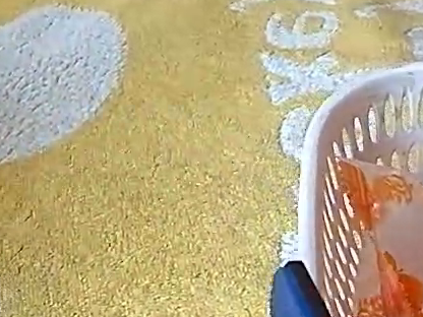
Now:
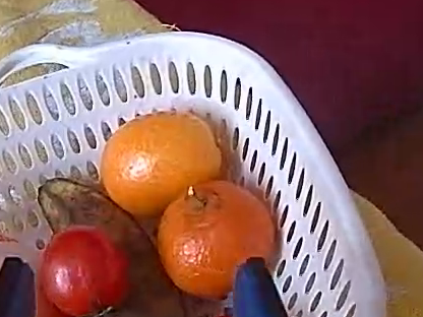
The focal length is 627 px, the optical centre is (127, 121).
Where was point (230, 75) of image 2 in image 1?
out of view
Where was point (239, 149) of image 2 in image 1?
out of view
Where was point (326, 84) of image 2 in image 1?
out of view
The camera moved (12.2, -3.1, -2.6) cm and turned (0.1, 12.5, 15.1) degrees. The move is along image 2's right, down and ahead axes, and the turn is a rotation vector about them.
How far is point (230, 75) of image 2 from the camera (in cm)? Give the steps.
Match in image 1: out of view, so can't triangulate
Depth ≈ 22.1 cm
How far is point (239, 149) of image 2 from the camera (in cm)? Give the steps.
Match in image 1: out of view, so can't triangulate
Depth ≈ 22.9 cm
